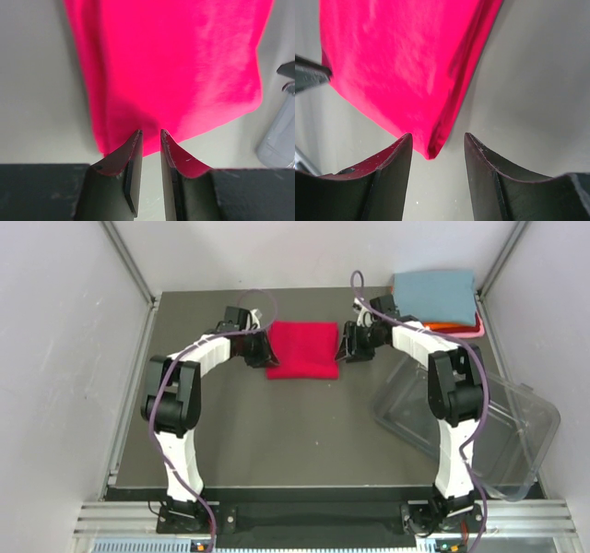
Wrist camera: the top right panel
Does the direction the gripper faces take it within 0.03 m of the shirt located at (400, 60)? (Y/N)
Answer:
N
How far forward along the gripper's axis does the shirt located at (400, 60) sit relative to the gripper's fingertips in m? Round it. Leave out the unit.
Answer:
0.08
